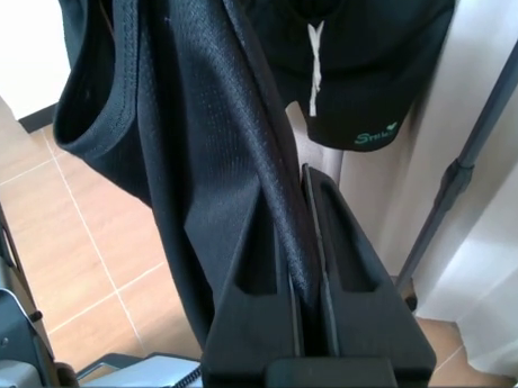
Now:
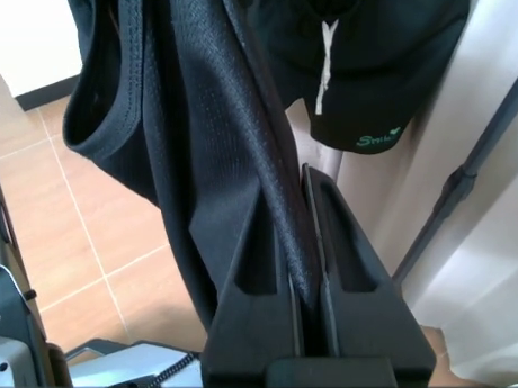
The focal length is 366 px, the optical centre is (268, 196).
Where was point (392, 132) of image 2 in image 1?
[389, 127]
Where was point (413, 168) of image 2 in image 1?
[414, 162]
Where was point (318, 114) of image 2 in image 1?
[312, 115]
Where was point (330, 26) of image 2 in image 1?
[316, 28]
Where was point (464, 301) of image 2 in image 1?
[477, 293]
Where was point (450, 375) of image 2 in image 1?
[469, 368]
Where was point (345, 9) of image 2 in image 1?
[330, 10]
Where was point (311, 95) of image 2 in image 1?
[304, 97]
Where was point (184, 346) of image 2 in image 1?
[197, 356]
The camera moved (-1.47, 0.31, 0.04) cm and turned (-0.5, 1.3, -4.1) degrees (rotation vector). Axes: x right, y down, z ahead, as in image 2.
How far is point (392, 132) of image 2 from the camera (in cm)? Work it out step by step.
Same point in image 1: (389, 127)
Lens distortion: small
Without the rotation = (389, 127) rotated by (0.5, -1.3, 4.1) degrees = (385, 133)
Shift in x = 385 - 392 = -7 px, too small to triangulate
Depth ~ 74.4 cm
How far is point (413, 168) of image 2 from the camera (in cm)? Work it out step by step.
Same point in image 1: (414, 162)
Lens distortion: small
Without the rotation = (414, 162) rotated by (0.5, -1.3, 4.1) degrees = (407, 169)
Shift in x = 407 - 413 = -6 px, too small to triangulate
Depth ~ 81.0 cm
